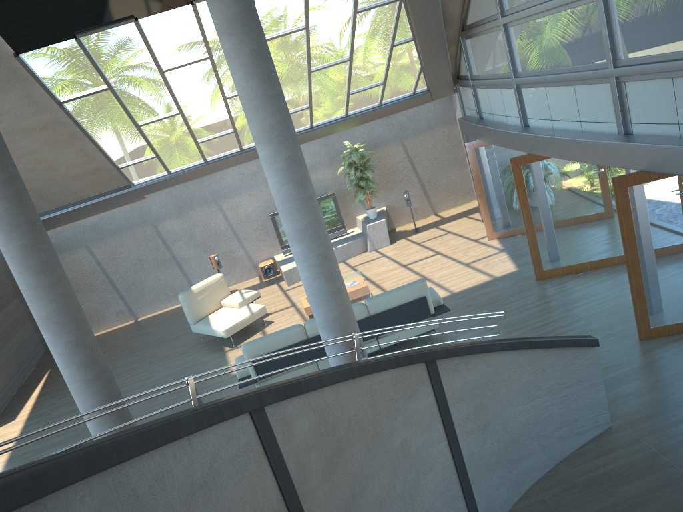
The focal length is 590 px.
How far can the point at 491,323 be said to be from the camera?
27.3 feet

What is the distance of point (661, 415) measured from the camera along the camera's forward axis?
219 inches

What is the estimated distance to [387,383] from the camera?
3883 millimetres

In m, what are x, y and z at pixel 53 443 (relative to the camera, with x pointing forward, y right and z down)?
(8.91, -4.33, 2.82)

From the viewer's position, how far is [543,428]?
17.1ft

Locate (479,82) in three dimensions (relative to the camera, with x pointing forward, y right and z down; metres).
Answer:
(10.55, 2.47, -3.10)

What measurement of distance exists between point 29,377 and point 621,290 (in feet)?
36.8

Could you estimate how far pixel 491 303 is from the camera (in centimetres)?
895

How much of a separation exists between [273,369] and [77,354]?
9.99 feet

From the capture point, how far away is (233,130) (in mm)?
11195

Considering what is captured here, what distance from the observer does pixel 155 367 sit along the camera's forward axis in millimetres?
10587

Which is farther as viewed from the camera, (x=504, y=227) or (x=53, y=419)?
(x=504, y=227)

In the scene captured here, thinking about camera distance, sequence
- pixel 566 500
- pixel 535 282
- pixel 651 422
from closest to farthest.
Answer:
pixel 566 500 → pixel 651 422 → pixel 535 282

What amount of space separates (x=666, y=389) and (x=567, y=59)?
4.04 meters

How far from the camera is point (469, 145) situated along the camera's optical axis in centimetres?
1106

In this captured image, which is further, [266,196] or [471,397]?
[266,196]

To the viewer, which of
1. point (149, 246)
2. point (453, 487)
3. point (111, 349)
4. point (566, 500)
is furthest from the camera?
point (149, 246)

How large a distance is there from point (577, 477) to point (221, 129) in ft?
27.8

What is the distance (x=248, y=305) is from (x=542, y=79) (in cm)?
628

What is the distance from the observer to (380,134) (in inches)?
546

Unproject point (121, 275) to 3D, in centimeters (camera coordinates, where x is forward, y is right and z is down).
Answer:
(1347, -502, 45)

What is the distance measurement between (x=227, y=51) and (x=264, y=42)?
321mm

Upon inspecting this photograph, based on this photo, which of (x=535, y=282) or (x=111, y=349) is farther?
(x=111, y=349)
